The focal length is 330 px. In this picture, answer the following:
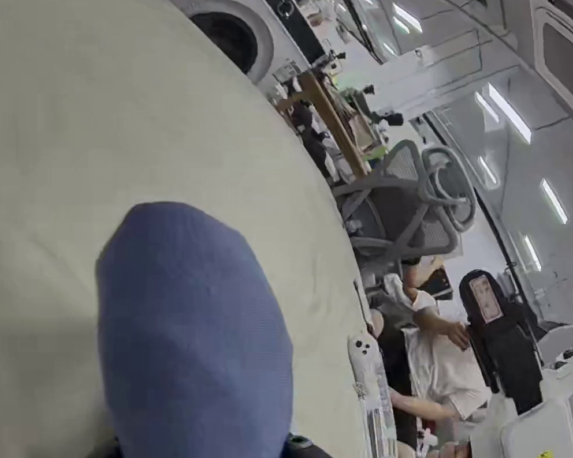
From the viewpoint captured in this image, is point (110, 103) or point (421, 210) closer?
point (110, 103)

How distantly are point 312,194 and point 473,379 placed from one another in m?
1.079

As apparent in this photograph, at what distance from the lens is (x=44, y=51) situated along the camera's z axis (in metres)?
0.206

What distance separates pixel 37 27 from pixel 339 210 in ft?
4.418

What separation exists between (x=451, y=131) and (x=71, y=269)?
9497 millimetres

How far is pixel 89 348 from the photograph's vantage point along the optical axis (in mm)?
149

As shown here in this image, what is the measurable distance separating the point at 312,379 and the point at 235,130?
1.407ft

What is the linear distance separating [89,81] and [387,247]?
130.5cm

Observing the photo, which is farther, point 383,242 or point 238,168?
point 383,242

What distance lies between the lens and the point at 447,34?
591.2 centimetres

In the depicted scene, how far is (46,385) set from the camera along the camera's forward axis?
0.115 meters

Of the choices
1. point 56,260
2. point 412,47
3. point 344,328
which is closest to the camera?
point 56,260

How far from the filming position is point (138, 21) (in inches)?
16.69

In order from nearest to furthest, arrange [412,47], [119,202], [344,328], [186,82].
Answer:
1. [119,202]
2. [186,82]
3. [344,328]
4. [412,47]

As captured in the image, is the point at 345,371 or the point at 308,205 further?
the point at 308,205

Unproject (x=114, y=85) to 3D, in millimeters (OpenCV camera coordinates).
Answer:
(-162, -152, 281)

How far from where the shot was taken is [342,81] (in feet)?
21.599

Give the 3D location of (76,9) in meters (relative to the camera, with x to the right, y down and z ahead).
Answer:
(-0.218, -0.271, 0.278)

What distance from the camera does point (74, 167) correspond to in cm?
19.4

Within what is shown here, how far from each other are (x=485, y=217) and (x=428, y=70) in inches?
153.97

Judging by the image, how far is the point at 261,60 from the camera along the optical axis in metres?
1.238

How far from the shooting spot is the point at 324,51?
127.8 centimetres

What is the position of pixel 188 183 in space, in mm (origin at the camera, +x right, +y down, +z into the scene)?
(-100, -50, 331)
